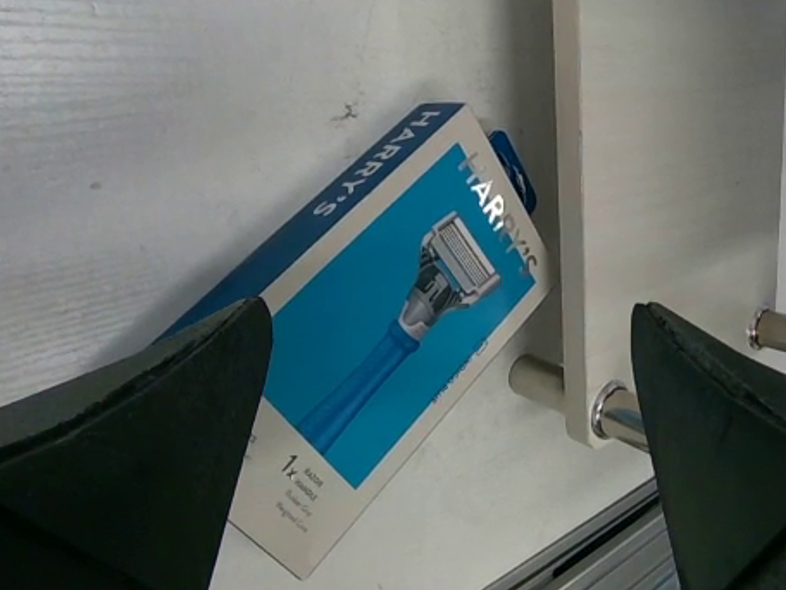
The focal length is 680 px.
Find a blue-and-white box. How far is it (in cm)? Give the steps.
Pixel: (397, 283)
Opposite edges: (265, 243), (452, 402)
Apparent size = √((452 - 265)² + (402 - 243)²) = 245 px
Physical size ≈ 11.4 cm
Depth = focal length · physical size / apparent size = 680 · 11.4 / 245 = 31.6 cm
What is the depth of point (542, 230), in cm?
39.2
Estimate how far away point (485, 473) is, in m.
0.391
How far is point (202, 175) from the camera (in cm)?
26.5
